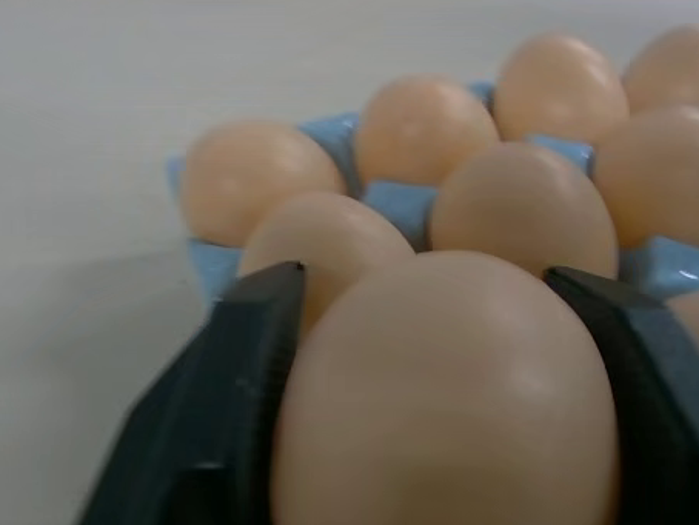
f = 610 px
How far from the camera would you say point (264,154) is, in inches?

5.5 inches

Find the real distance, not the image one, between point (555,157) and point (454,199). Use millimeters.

23 millimeters

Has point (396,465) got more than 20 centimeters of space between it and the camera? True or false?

false

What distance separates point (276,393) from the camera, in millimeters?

71 millimeters

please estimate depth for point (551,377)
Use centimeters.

6.5 centimeters

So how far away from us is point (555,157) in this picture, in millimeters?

123 millimeters

